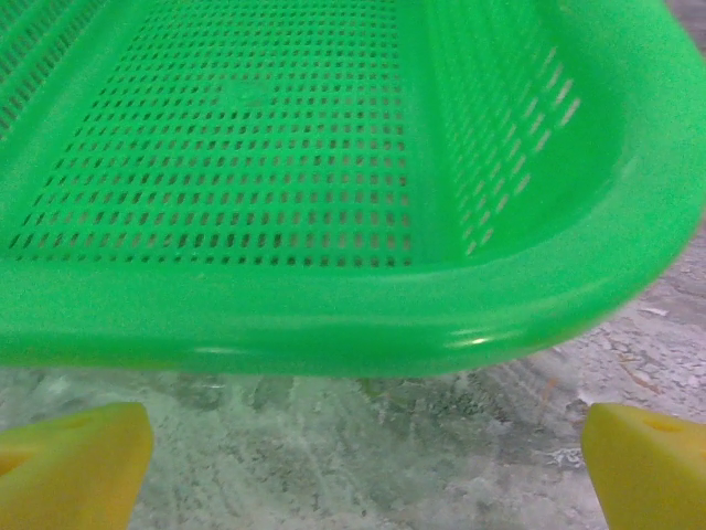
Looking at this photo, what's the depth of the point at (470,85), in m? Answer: 0.171 m.
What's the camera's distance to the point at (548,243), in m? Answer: 0.064 m.
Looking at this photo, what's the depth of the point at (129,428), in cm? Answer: 8.8 cm.
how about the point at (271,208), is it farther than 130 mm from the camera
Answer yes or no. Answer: Yes.
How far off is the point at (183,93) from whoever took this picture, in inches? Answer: 9.4 in.
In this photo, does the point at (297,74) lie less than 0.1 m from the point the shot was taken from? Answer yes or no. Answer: No.
